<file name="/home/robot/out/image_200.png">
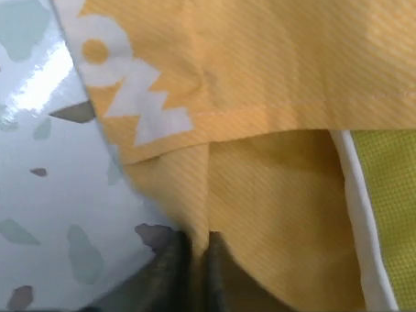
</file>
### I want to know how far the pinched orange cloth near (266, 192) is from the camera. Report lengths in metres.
0.146

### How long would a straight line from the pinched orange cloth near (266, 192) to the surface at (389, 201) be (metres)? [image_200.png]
0.046

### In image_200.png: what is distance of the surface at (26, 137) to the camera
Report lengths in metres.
0.126

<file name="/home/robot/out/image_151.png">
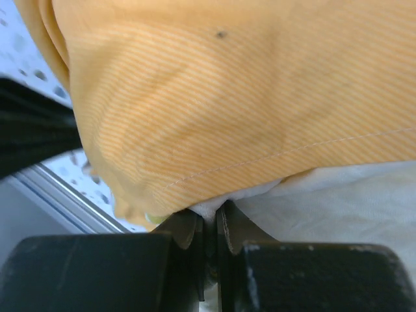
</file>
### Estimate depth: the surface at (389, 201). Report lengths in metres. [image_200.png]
0.126

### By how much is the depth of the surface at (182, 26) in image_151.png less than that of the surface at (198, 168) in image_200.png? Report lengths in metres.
0.037

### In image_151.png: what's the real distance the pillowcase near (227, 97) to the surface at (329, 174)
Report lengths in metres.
0.054

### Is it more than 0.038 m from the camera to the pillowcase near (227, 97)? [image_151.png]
yes

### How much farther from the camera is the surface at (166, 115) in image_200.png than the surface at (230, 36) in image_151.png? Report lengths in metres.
0.038

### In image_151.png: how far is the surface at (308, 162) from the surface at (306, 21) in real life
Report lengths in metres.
0.053

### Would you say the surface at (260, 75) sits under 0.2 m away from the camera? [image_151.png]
yes

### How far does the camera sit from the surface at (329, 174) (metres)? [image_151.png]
0.108

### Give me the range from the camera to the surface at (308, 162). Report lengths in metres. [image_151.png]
0.102

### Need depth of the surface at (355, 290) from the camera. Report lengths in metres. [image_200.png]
0.143

